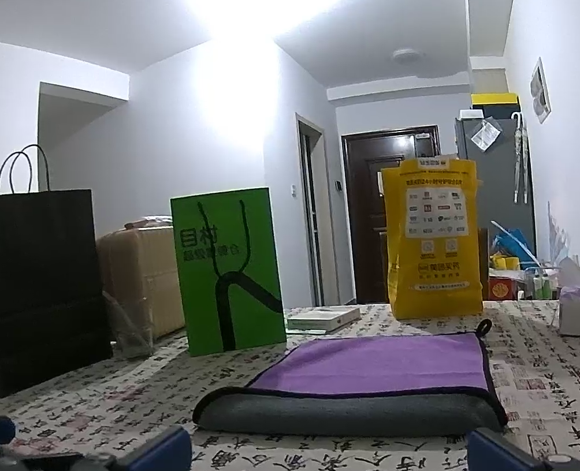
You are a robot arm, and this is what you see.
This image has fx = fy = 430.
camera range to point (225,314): 724mm
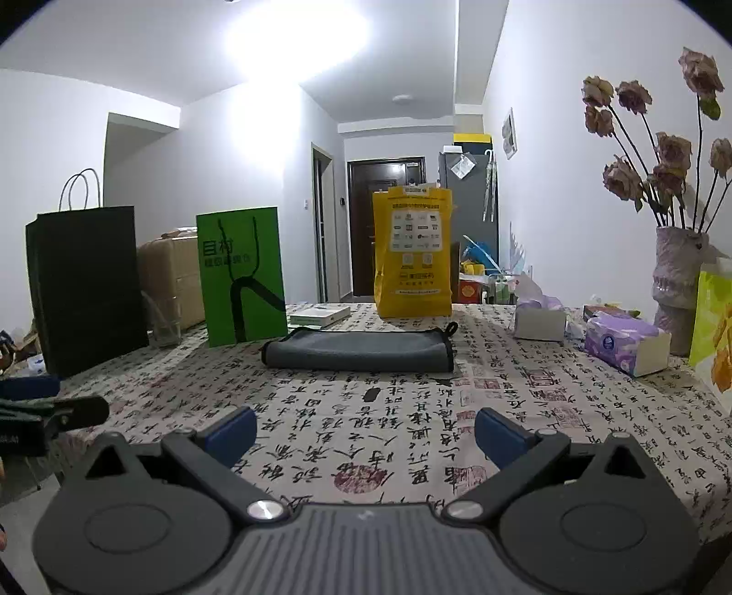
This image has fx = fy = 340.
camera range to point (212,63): 2194mm
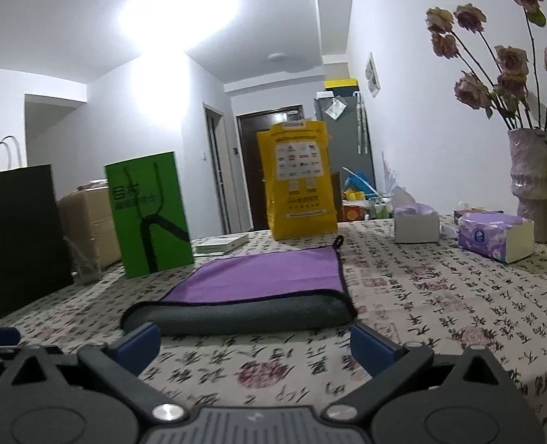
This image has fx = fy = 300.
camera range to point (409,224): 587mm
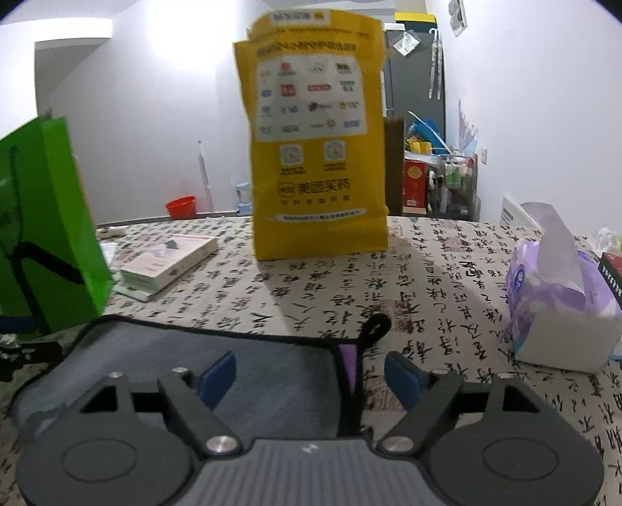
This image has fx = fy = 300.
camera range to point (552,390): 165mm
